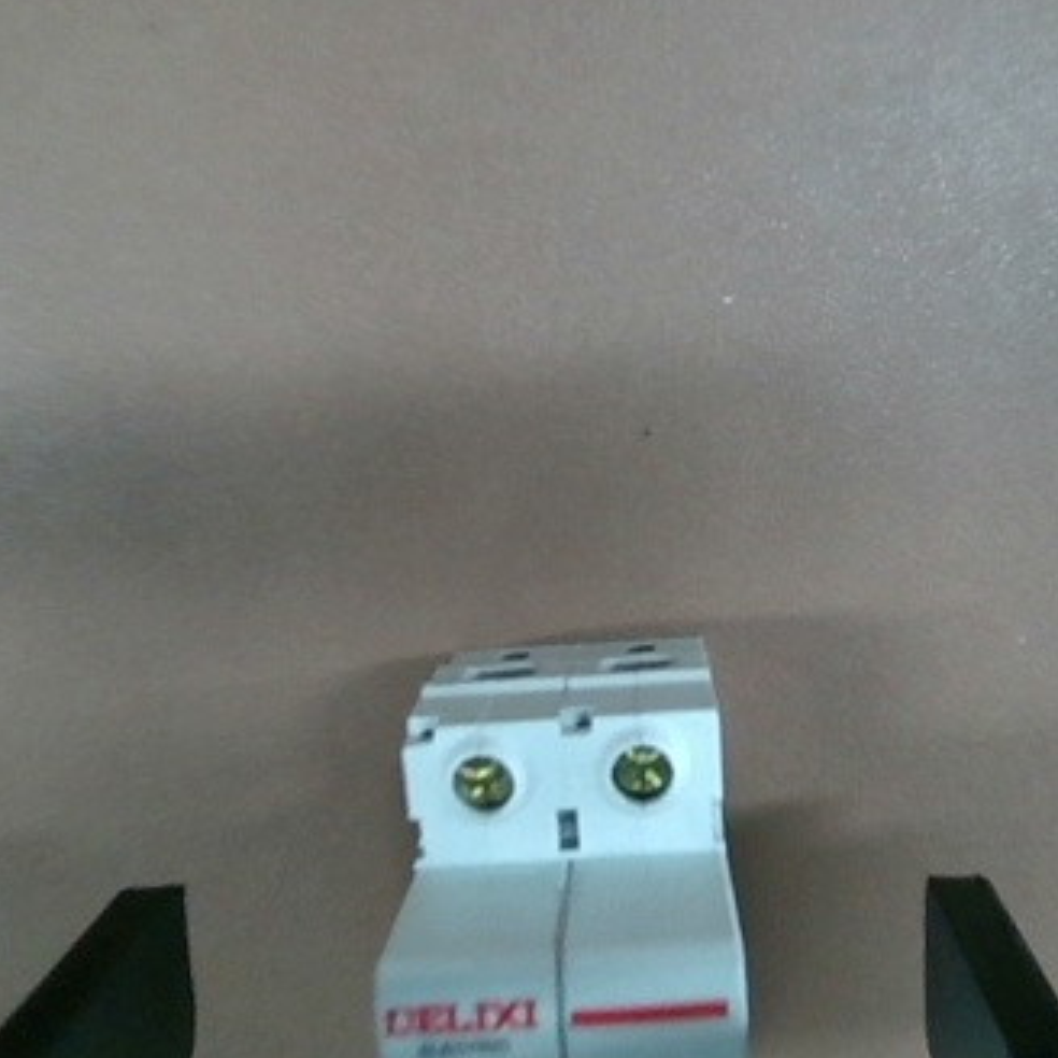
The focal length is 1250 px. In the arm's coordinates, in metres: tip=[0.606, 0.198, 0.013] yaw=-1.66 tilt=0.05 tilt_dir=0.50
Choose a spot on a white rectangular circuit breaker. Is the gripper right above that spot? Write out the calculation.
White rectangular circuit breaker: pixel (562, 969)
Spot straight below the gripper: (557, 904)
Gap right in the picture ~ 0.004 m
Gap up in the picture ~ 0.011 m (as if seen from straight overhead; perspective puts the point's pixel below the landing spot)
Picture right, in the arm's axes = (cos(yaw), sin(yaw)) = (cos(-1.66), sin(-1.66)) = (-0.089, -0.996)
Picture up, in the arm's axes = (-sin(yaw), cos(yaw)) = (0.996, -0.089)
Move = gap right * picture right + gap up * picture up = 0.004 * (-0.089, -0.996) + 0.011 * (0.996, -0.089) = (0.011, -0.005) m
Target = tip + move = (0.606, 0.198) + (0.011, -0.005) = (0.617, 0.193) m
Distance to move = sqrt(0.011**2 + (-0.005)**2) = 0.012 m
Lined up (within 0.02 m)? 0.012 < 0.02, so yes
